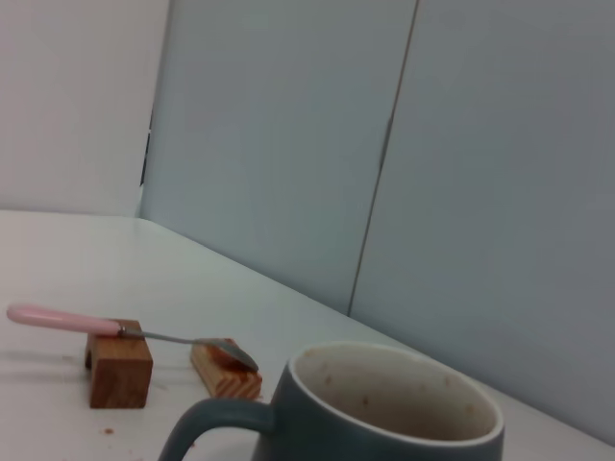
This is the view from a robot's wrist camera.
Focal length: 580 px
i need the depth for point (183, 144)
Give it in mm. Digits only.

788

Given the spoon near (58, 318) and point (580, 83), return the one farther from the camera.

point (580, 83)

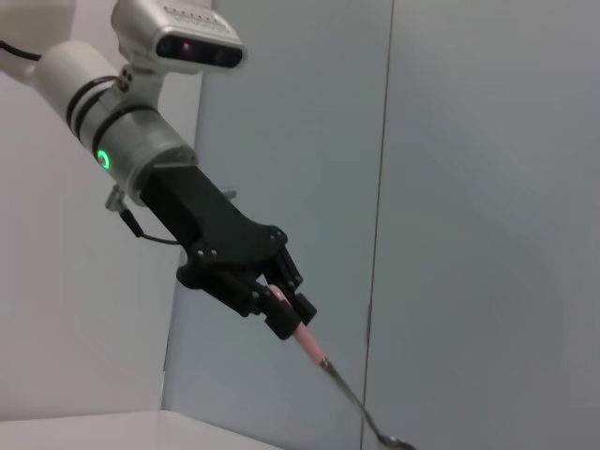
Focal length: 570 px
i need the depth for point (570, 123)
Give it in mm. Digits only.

619

